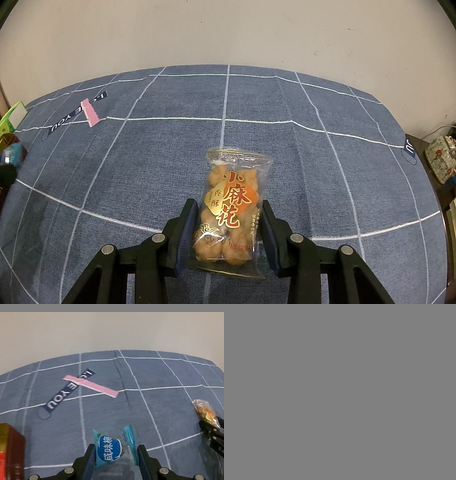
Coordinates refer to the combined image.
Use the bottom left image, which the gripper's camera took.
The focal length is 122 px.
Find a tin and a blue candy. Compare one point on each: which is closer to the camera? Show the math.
Tin: pixel (14, 446), depth ~ 13.6 cm
Blue candy: pixel (108, 450), depth ~ 10.5 cm
Comparison: 10.5 < 13.6
Closer: blue candy
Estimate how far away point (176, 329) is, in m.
0.294
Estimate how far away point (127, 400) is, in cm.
23.3
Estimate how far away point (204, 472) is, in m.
0.162
